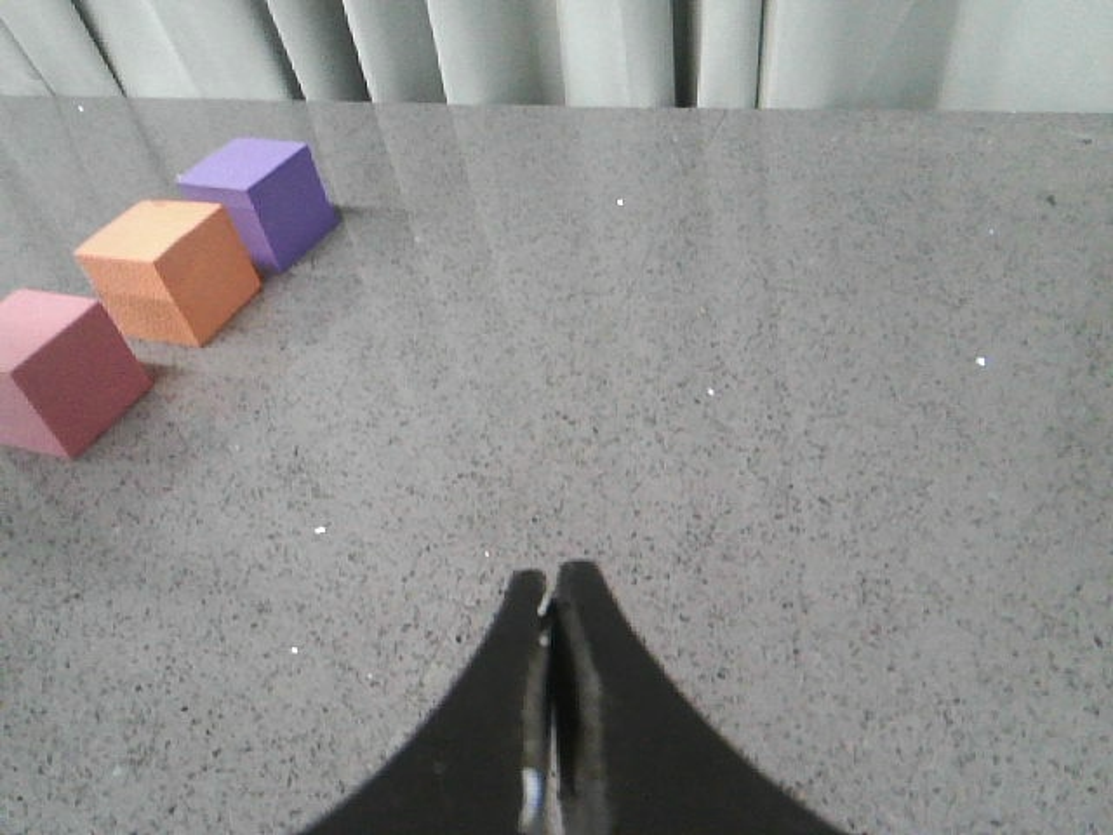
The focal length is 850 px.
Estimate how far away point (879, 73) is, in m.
0.584
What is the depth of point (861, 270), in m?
0.453
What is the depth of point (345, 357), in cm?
46.6
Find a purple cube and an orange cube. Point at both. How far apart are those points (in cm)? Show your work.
Purple cube: pixel (265, 181), depth: about 51.4 cm
Orange cube: pixel (171, 273), depth: about 46.8 cm
Difference in the image plane: about 7.1 cm
Depth difference = 51.4 - 46.8 = 4.6 cm
Straight-line distance = sqrt(difference in the image plane^2 + depth difference^2) = sqrt(7.1^2 + 4.6^2) = 8.5 cm
